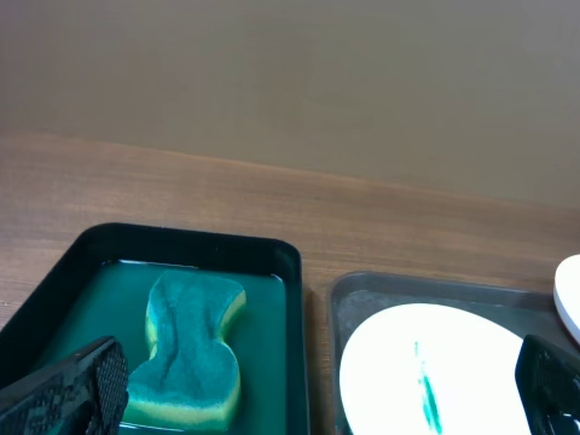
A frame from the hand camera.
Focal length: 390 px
From the lens, the sponge near (187, 344) is about twenty-seven centimetres away.
In camera coordinates, the spot at pixel (444, 103) has a depth of fifty-six centimetres.
The direct distance between the spot at pixel (15, 409) and the sponge near (187, 344) works out to twenty-one centimetres.
Between the spot at pixel (15, 409) and the spot at pixel (394, 76), the one closer to the camera is the spot at pixel (15, 409).
The picture puts the spot at pixel (36, 202) at a depth of forty-five centimetres.
